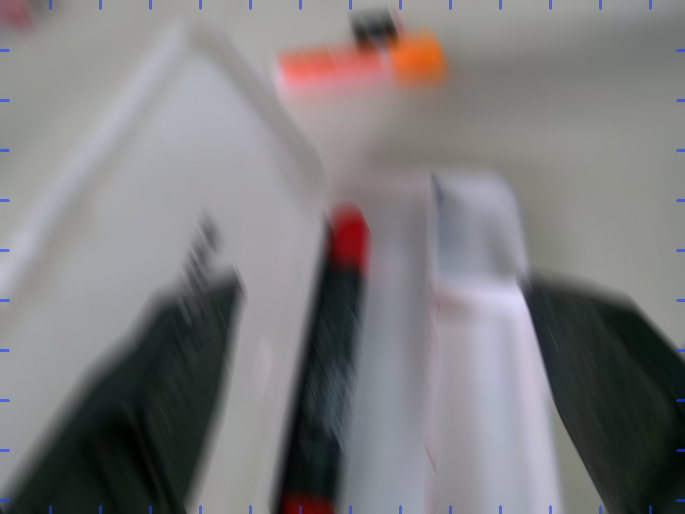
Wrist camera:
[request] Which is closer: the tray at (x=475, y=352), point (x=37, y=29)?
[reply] tray at (x=475, y=352)
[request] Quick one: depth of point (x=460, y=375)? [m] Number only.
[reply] 0.160
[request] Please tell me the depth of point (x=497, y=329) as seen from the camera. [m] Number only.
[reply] 0.169
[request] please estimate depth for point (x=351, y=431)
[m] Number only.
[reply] 0.149
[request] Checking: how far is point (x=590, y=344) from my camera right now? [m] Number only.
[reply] 0.074
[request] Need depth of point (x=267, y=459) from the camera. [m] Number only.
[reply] 0.134
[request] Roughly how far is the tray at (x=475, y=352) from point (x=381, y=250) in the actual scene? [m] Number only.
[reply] 0.061
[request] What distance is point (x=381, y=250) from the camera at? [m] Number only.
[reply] 0.194
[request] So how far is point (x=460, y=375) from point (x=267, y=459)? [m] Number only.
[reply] 0.076
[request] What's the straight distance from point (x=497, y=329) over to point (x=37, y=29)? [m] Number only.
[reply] 0.465
